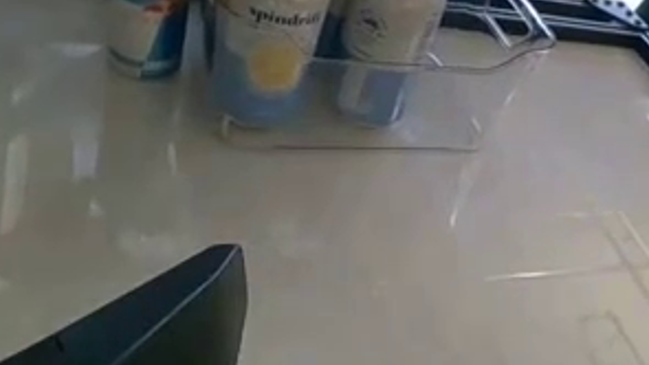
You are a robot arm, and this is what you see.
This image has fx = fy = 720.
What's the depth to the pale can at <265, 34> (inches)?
17.9
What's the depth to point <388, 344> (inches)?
16.3
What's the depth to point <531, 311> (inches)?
18.0
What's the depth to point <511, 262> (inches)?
19.1
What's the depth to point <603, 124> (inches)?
25.7
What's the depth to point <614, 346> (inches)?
17.8
